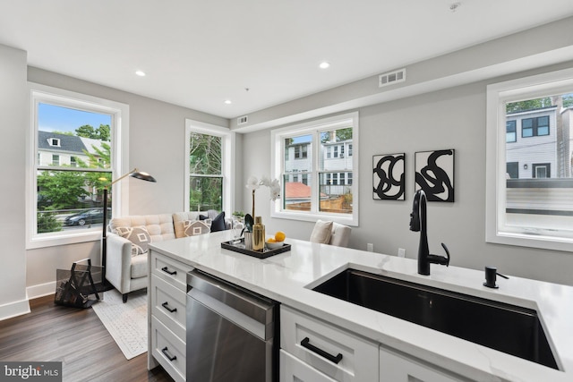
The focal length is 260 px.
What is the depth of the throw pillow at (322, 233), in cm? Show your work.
Edge pixels: (322, 220), (319, 243)
True span ~ 30.9 cm
Apparent span = sqrt((322 - 319)**2 + (243 - 220)**2) = 23 px
Depth = focal length * true span / apparent span = 260 * 30.9 / 23 = 349.3 cm
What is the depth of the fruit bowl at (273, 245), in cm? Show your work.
Edge pixels: (265, 246), (283, 245)
True span ~ 12.1 cm
Apparent span = sqrt((283 - 265)**2 + (246 - 245)**2) = 18 px
Depth = focal length * true span / apparent span = 260 * 12.1 / 18 = 174.8 cm
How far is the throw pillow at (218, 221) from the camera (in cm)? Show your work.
Edge pixels: (221, 211), (221, 231)
True span ~ 29.6 cm
Apparent span = 231 - 211 = 20 px
Depth = focal length * true span / apparent span = 260 * 29.6 / 20 = 384.8 cm
